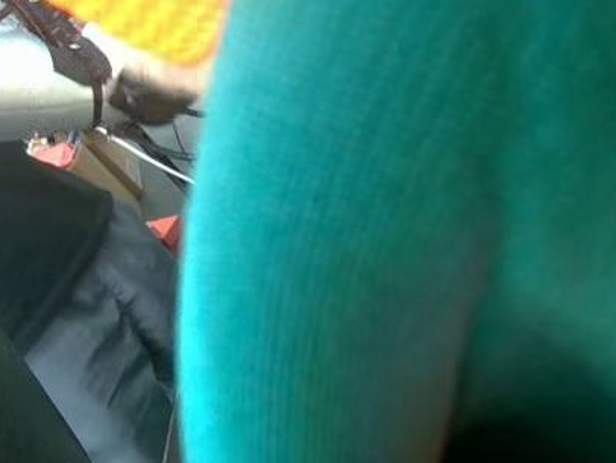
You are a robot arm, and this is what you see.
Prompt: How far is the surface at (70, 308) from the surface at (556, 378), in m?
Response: 0.655 metres

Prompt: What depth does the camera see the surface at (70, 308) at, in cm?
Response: 64.7 centimetres

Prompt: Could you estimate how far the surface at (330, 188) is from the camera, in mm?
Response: 49 millimetres

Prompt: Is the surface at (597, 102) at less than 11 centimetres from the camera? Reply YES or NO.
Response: YES

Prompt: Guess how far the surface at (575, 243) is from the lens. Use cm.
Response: 5.4 centimetres

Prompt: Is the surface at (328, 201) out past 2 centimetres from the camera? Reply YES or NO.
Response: YES

